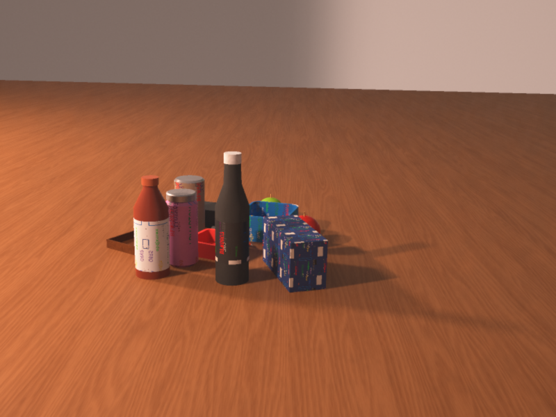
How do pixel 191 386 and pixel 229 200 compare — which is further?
pixel 229 200

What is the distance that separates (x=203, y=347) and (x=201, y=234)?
446 millimetres

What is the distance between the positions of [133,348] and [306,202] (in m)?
0.873

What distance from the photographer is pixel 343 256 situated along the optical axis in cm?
125.9

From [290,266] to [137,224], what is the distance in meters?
0.280

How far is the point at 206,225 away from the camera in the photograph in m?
1.427

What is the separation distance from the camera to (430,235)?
141.4 centimetres

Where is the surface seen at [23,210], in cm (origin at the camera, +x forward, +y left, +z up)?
(153.5, 62.4, -0.4)

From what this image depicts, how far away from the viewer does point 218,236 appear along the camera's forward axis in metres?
1.085

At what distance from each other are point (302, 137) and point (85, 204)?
136.6 cm

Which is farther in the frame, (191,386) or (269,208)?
(269,208)

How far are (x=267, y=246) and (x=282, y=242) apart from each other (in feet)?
0.326

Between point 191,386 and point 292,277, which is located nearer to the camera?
point 191,386

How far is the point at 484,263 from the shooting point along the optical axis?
123.9 centimetres

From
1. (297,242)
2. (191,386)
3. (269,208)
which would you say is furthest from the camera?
(269,208)

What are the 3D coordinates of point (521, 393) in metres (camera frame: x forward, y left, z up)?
(0.782, -0.305, -0.231)

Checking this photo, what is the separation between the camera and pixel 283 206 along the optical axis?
1435mm

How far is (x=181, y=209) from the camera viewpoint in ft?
3.749

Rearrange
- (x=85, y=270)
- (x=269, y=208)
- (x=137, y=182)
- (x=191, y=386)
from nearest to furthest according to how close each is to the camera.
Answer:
(x=191, y=386)
(x=85, y=270)
(x=269, y=208)
(x=137, y=182)

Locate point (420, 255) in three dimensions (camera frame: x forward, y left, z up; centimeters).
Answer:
(127.9, -29.2, -9.6)

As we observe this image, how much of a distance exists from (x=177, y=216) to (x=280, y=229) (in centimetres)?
19.2

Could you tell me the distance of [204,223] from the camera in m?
1.393

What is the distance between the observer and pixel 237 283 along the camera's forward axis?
3.608ft
